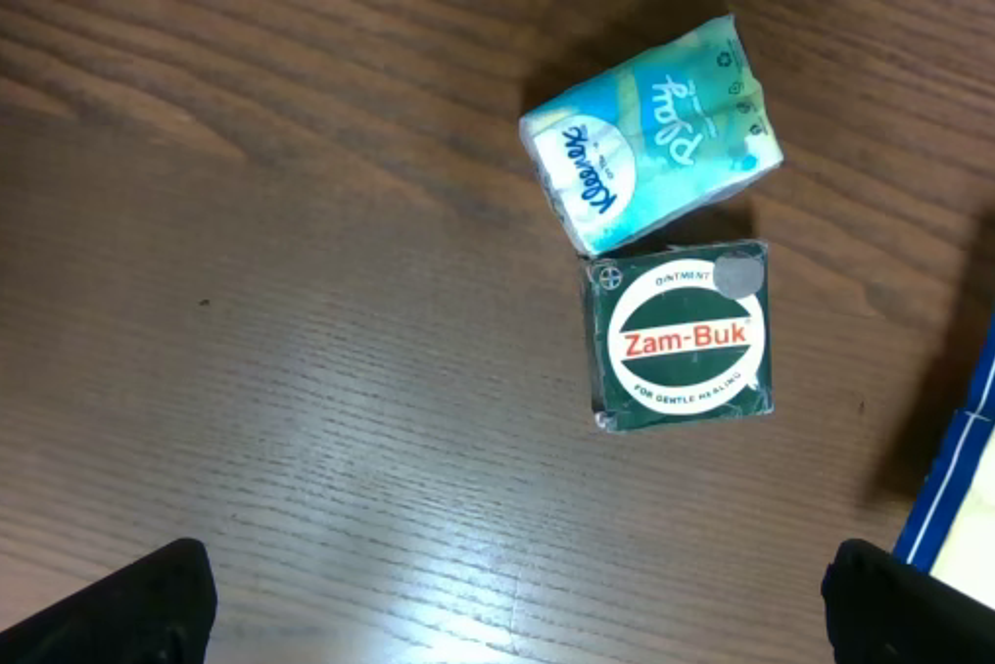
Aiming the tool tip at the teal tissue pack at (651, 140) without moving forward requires 4 cm to the right and 4 cm up.
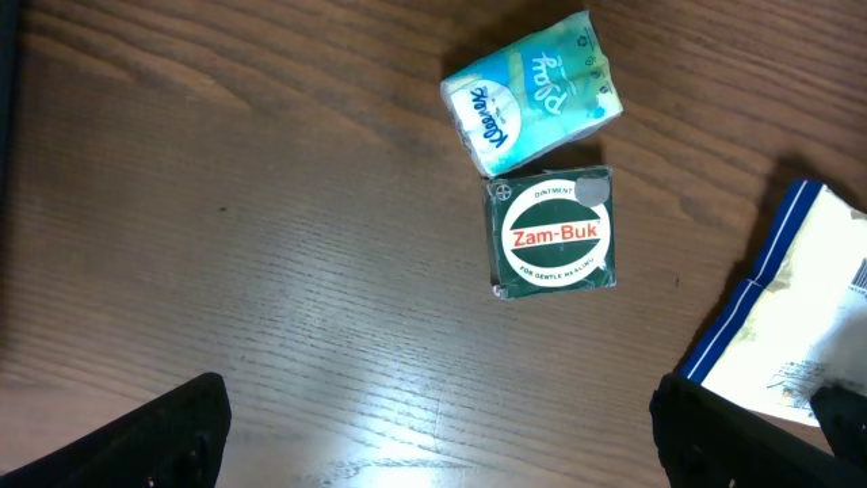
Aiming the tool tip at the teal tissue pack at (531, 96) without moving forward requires 4 cm to the right and 4 cm up.
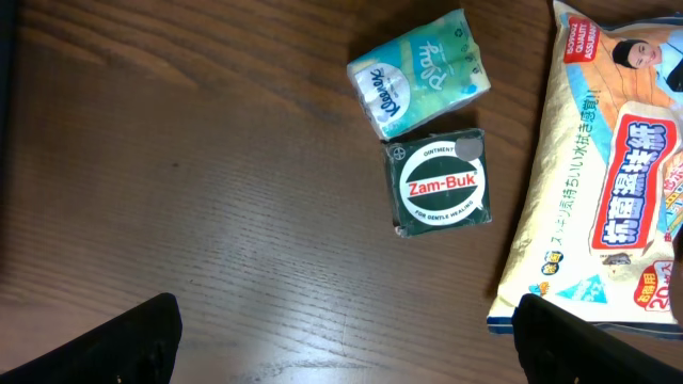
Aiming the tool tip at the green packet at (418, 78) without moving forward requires 4 cm to the right and 4 cm up.
